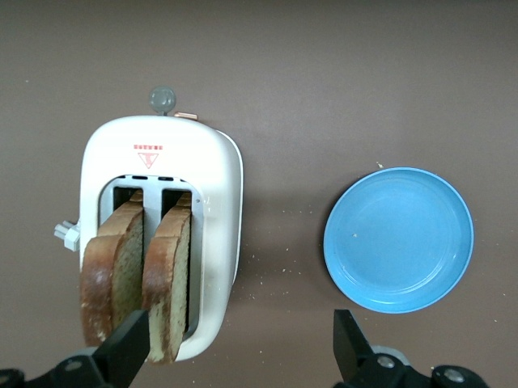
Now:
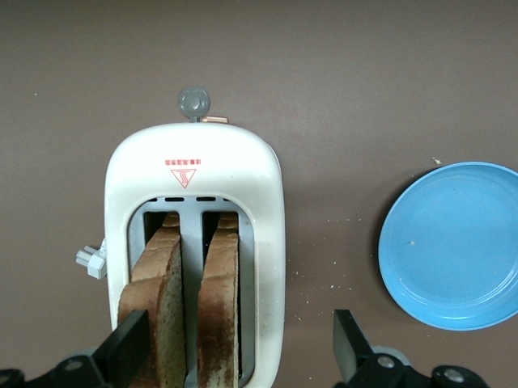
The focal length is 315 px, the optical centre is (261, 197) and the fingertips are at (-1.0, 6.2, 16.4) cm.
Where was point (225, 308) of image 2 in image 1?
[166, 258]
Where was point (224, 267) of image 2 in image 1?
[172, 231]
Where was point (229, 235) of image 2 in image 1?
[183, 210]
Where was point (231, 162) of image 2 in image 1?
[188, 149]
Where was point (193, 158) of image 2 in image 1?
[156, 145]
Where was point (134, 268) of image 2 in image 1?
[100, 227]
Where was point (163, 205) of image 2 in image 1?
[130, 182]
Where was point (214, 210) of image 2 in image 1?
[172, 189]
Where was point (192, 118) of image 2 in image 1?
[159, 112]
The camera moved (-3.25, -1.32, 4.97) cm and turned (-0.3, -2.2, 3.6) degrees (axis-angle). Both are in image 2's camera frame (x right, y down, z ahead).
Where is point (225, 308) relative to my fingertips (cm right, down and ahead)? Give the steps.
Match in image 1: (166, 258)
Lens distortion: small
With the camera's turn undone = (166, 258) rotated by (0.3, 2.2, -3.6) degrees = (183, 261)
Shift in y = 261 - 308 = -47 px
Pixels from centre = 261 - 197 = 64 px
Depth = (focal length * move down - pixels from centre * move ahead) / shift = (315 * (-1.32) - 64 * 4.97) / (-47) = (-415.8 - 318.08) / (-47) = -733.88 / (-47) = 15.6 cm
Right of the camera = (x - centre x) * depth / focal length = (225 - 261) * 15.6 / 315 = -1.8 cm
Down from the camera = (y - centre y) * depth / focal length = (308 - 197) * 15.6 / 315 = 5.5 cm
Offset = (right, down, depth) - fingertips = (-1.8, 5.5, 15.6) - (-1.0, 6.2, 16.4) = (-0.8, -0.7, -0.8) cm
Would the fingertips close on that exact spot? yes
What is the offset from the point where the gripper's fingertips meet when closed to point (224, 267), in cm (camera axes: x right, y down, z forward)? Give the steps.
Match in image 1: (172, 231)
Lens distortion: small
With the camera's turn undone = (172, 231) rotated by (0.3, 2.2, -3.6) degrees = (187, 234)
Shift in x = 187 - 224 = -37 px
Pixels from centre = 187 - 261 = -74 px
Depth = (focal length * move right - pixels from centre * move ahead) / shift = (315 * (-3.25) - (-74) * 4.97) / (-37) = (-1023.75 - (-367.78)) / (-37) = -655.97 / (-37) = 17.7 cm
Right of the camera = (x - centre x) * depth / focal length = (224 - 261) * 17.7 / 315 = -2.1 cm
Down from the camera = (y - centre y) * depth / focal length = (267 - 197) * 17.7 / 315 = 3.9 cm
Offset = (right, down, depth) - fingertips = (-2.1, 3.9, 17.7) - (-1.0, 6.2, 16.4) = (-1.1, -2.3, 1.3) cm
Would the fingertips close on that exact spot? no
